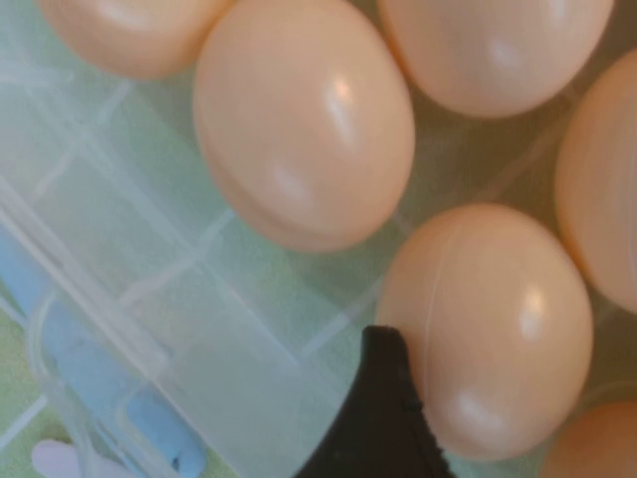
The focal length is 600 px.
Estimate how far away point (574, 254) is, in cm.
12.0
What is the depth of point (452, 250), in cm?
11.4
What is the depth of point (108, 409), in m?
0.183
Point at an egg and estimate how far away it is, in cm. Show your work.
Position in the image: (304, 114)
Edge pixels: (196, 125), (413, 125)
Apparent span = 413 - 196 = 217 px
Actual span ≈ 4.3 cm
Depth = focal length * actual span / apparent span = 600 * 4.3 / 217 = 11.9 cm
